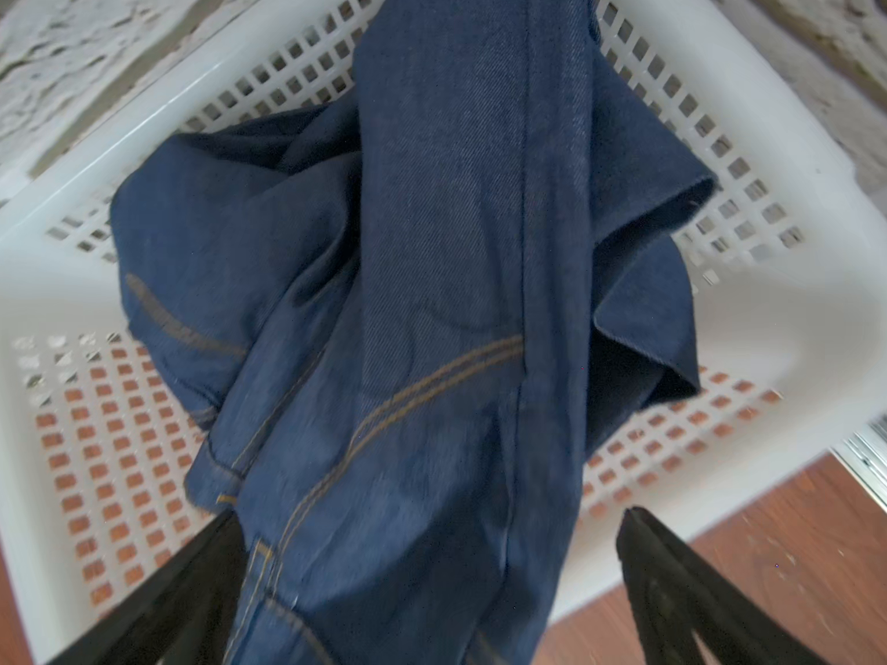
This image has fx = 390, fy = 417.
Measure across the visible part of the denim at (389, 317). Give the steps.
True size ~ 25.1 cm
Opposite edges: (128, 317), (693, 317)
Size in the image = 693 - 128 = 565 px
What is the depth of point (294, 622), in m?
0.16
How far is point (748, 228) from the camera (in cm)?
16.2
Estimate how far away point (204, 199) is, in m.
0.17
